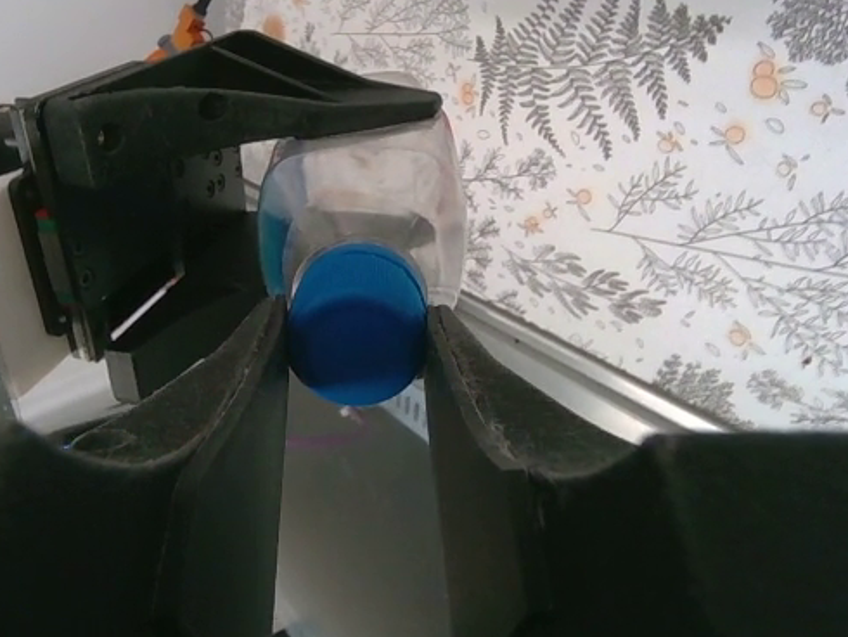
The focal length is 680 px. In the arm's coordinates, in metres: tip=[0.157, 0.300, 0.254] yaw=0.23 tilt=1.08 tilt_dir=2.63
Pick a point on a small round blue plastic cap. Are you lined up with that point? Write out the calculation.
Small round blue plastic cap: at (355, 314)
Going straight down, the gripper lands at: (360, 314)
Error right in the image: about 0.008 m
Error up in the image: about 0.004 m
Image right, in the arm's axes = (cos(yaw), sin(yaw)) = (cos(0.23), sin(0.23)) = (0.974, 0.228)
Image up, in the arm's axes = (-sin(yaw), cos(yaw)) = (-0.228, 0.974)
Move = error right * image right + error up * image up = 0.008 * (0.974, 0.228) + 0.004 * (-0.228, 0.974) = (0.007, 0.006) m
New position = tip + move = (0.157, 0.300) + (0.007, 0.006) = (0.164, 0.306) m
Distance to move = sqrt(0.007^2 + 0.006^2) = 0.009 m
Lined up (within 0.02 m)? 0.009 < 0.02, so yes
